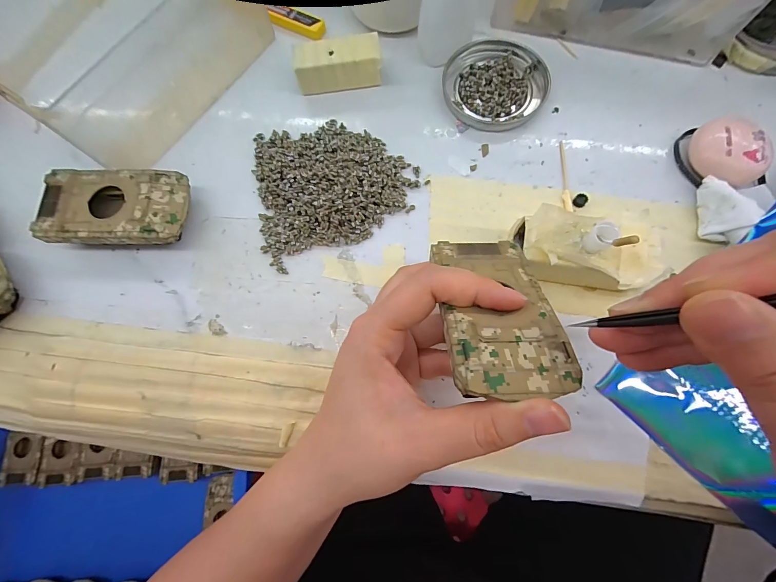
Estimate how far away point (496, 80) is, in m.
0.273
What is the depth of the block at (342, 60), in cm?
27.4
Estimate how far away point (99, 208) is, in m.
0.234
